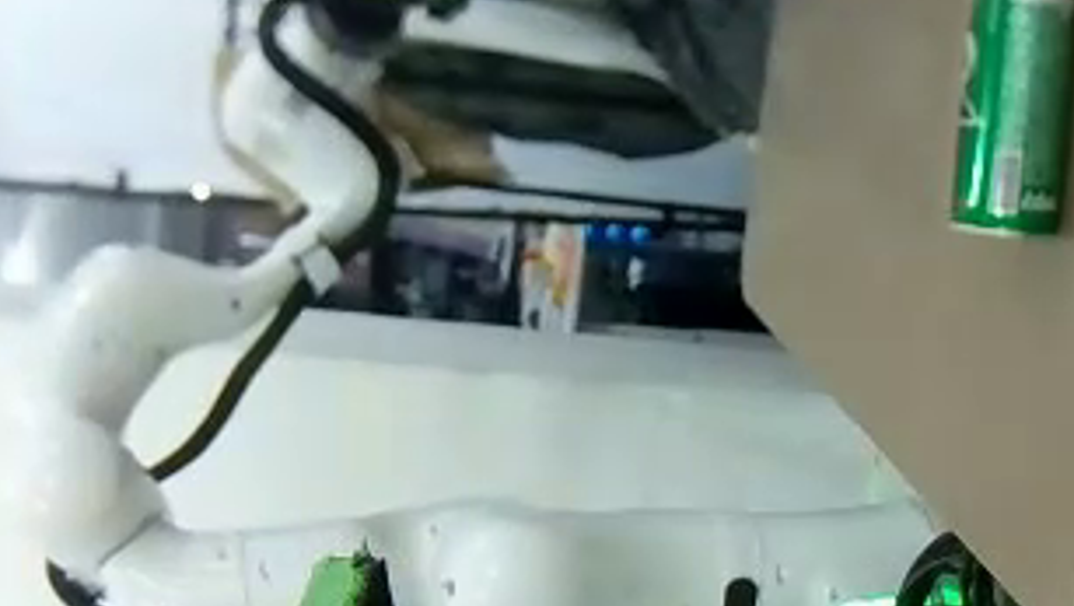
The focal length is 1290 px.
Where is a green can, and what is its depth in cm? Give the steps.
Position in the image: (1023, 47)
Edges: (962, 86), (1073, 97)
Apparent span = √((1073 − 962)² + (97 − 86)²) = 112 px
Actual span ≈ 5.3 cm
Distance from the camera = focal length × actual span ÷ apparent span = 1290 × 5.3 ÷ 112 = 61.0 cm
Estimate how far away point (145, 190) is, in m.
2.096
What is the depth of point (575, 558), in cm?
89.7
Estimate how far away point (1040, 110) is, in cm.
58.5
